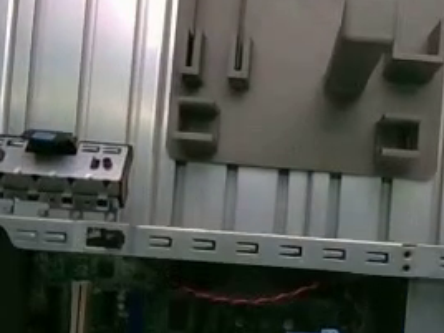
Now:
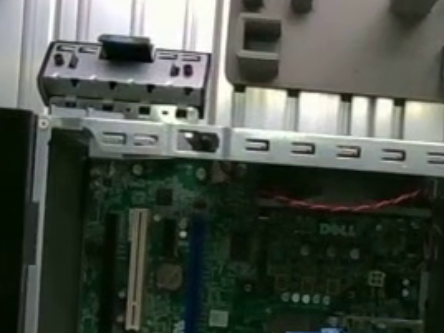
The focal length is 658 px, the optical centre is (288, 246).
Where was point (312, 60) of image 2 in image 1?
[250, 137]
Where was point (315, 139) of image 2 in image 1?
[216, 236]
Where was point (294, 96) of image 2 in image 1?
[233, 171]
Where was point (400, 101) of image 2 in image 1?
[336, 175]
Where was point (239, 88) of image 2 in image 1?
[180, 162]
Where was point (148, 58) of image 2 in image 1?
[72, 151]
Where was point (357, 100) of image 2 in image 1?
[294, 174]
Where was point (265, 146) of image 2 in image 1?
[168, 242]
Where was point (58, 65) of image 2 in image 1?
out of view
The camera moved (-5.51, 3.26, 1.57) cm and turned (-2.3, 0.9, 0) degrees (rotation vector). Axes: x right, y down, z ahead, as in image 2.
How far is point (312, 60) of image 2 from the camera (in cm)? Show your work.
In image 1: (250, 137)
Lens distortion: small
Without the rotation = (250, 137) rotated by (2.3, -0.9, 0) degrees = (239, 110)
Disparity in x = 239 - 312 = -73 px
Pixels from centre = 239 - 288 = -49 px
Depth = (focal length * move right - pixels from centre * move ahead) / disparity = (658 * (-5.51) - (-49) * 1.57) / (-73) = (-3625.58 - (-76.93)) / (-73) = -3548.65 / (-73) = 48.6 cm
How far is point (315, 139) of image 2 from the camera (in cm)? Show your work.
In image 1: (216, 236)
Lens distortion: small
Without the rotation = (216, 236) rotated by (2.3, -0.9, 0) degrees = (205, 210)
Disparity in x = 205 - 315 = -110 px
Pixels from centre = 205 - 288 = -83 px
Depth = (focal length * move right - pixels from centre * move ahead) / disparity = (658 * (-5.51) - (-83) * 1.57) / (-110) = (-3625.58 - (-130.31)) / (-110) = -3495.27 / (-110) = 31.8 cm
